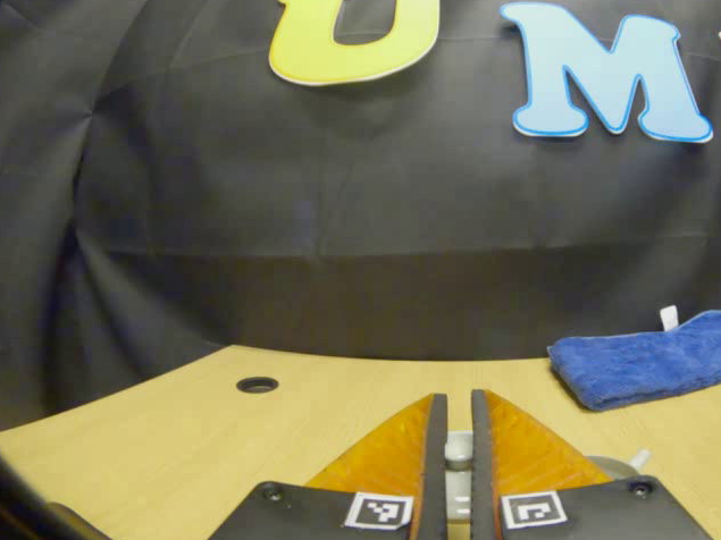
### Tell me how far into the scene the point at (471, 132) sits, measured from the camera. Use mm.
~490 millimetres.

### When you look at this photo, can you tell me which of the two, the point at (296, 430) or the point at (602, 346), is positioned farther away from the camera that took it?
The point at (602, 346).

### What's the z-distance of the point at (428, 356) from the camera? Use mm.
~546 millimetres.

